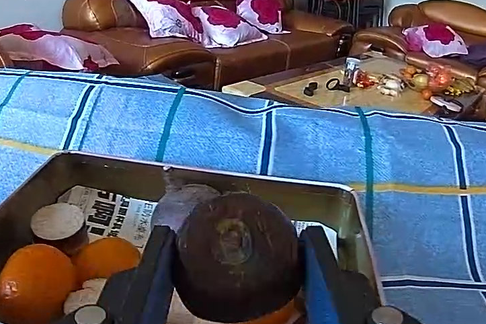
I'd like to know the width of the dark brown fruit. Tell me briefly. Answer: 34 millimetres
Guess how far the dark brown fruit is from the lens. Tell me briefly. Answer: Somewhere near 104 millimetres.
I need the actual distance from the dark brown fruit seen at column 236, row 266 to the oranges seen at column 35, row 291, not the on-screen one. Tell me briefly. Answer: Around 112 millimetres, point to point.
